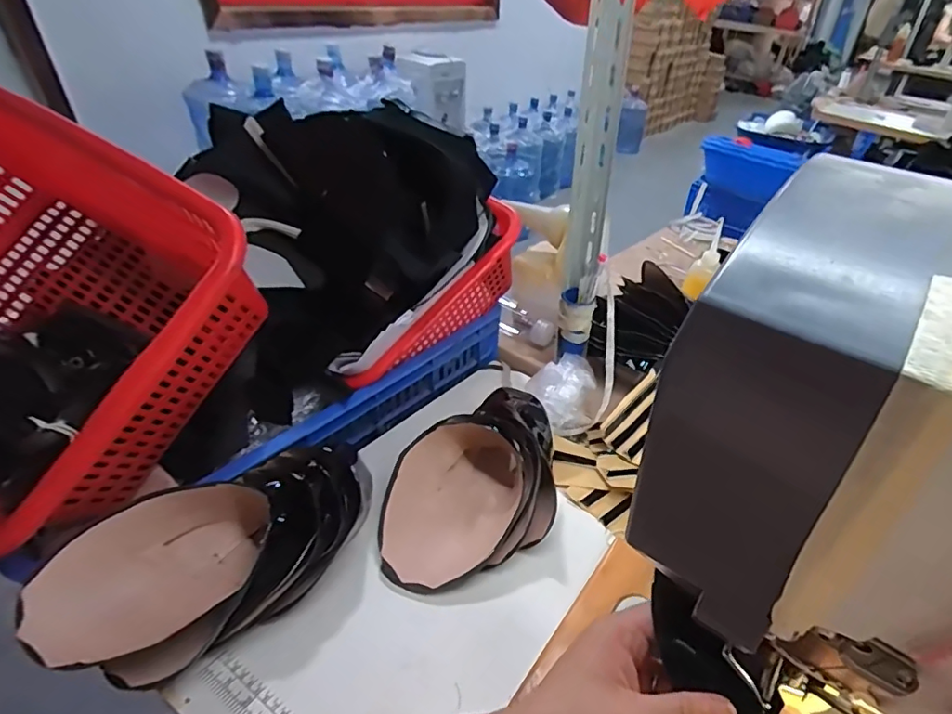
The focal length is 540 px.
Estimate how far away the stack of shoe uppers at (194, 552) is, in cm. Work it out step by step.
Endpoints: (33, 660), (362, 465)
True span ~ 34.1 cm
Span in pixels = sqrt((362 - 33)**2 + (660 - 465)**2) = 382 px
Depth = focal length * true span / span in pixels = 540 * 34.1 / 382 = 48.2 cm
